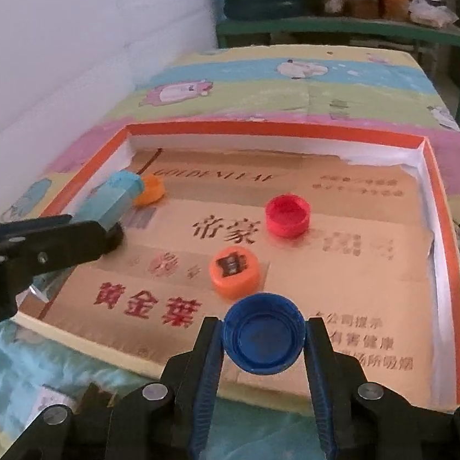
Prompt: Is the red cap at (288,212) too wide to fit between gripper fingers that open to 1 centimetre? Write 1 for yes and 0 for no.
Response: 1

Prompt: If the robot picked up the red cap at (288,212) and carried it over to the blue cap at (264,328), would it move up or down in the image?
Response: Down

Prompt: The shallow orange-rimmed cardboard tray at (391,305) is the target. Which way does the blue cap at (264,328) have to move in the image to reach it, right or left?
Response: Right

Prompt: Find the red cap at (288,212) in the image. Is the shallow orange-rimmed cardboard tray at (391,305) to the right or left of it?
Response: Right

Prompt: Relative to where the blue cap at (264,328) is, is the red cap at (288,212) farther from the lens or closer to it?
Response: Farther

